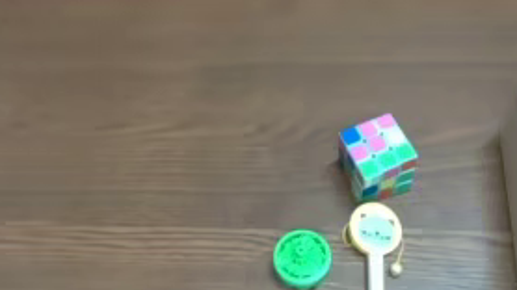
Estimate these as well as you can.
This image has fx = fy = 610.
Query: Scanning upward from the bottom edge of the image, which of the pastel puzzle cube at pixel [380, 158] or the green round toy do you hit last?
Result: the pastel puzzle cube
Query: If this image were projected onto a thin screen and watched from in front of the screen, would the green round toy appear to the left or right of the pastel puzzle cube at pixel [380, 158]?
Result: left
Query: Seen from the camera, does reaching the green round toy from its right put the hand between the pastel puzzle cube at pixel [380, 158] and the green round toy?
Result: yes
